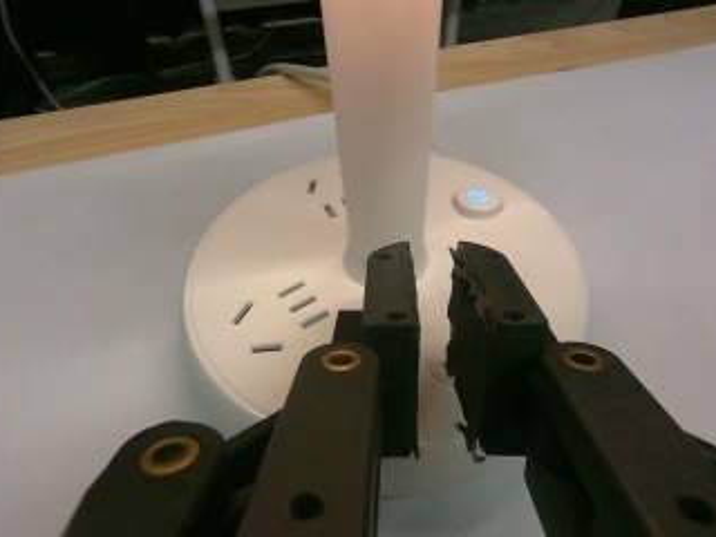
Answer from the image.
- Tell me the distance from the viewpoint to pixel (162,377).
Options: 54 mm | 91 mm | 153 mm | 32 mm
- 153 mm
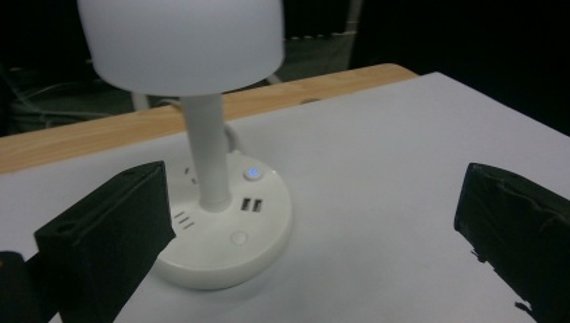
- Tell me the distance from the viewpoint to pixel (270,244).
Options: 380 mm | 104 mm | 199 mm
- 199 mm
